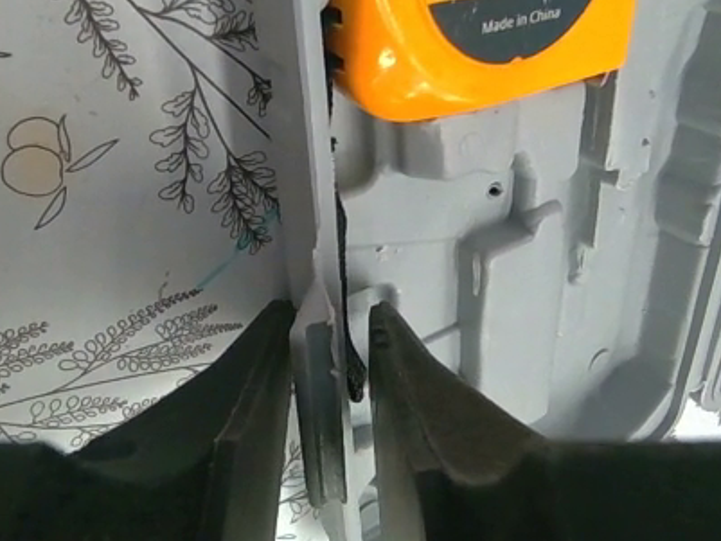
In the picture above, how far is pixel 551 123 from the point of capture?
0.486ft

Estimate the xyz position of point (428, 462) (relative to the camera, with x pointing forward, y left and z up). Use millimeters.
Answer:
(67, -6, -18)

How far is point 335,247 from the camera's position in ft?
0.398

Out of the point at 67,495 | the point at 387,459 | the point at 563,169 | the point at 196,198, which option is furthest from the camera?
the point at 563,169

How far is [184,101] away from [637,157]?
0.366ft

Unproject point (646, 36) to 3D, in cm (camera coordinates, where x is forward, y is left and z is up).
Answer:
(15.6, -6.5, 5.3)

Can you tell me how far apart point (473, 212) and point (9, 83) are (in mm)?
95

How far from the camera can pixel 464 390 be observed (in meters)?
0.096

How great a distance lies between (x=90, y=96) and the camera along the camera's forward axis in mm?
108

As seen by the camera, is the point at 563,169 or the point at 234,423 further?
the point at 563,169

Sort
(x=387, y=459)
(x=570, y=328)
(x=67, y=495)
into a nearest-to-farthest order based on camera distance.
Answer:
(x=67, y=495) < (x=387, y=459) < (x=570, y=328)

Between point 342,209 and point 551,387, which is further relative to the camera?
point 551,387

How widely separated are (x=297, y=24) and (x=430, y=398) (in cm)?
5.5

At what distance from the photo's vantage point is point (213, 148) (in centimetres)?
12.3

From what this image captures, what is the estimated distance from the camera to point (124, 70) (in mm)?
109

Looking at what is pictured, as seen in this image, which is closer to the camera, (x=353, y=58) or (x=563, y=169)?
(x=353, y=58)

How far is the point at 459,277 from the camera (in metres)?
0.161

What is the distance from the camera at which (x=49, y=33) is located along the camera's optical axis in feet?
0.330

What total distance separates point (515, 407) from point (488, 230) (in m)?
0.055

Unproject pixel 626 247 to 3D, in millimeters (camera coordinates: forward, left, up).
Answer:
(198, -75, 7)

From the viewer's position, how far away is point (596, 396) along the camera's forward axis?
0.224m

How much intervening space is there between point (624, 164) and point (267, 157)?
89 millimetres

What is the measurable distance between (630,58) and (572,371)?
9.6cm
